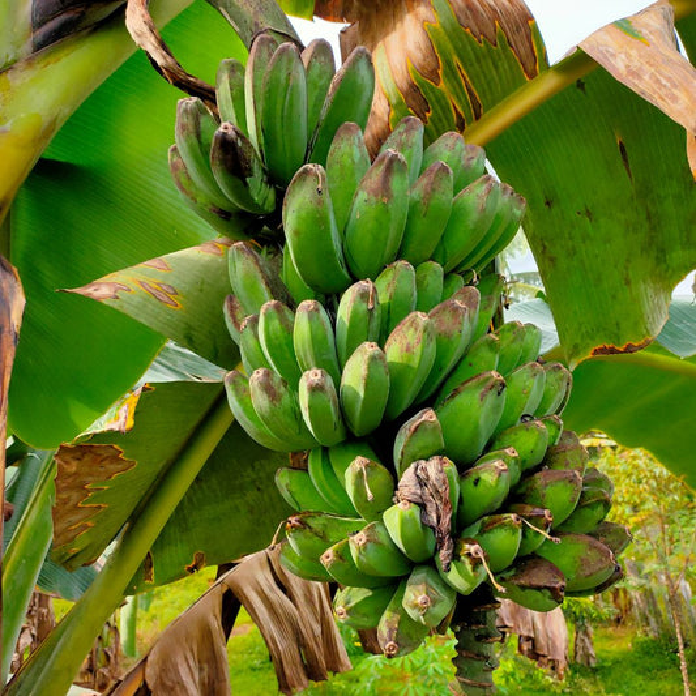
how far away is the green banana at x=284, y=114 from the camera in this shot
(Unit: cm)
101.6 cm
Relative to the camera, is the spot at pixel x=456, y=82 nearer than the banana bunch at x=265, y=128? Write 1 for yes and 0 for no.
0
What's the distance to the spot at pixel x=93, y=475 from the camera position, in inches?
52.5 in
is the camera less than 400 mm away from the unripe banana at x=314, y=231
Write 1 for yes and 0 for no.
0
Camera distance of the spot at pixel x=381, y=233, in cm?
94.8 cm
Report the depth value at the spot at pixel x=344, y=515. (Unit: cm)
94.7 cm
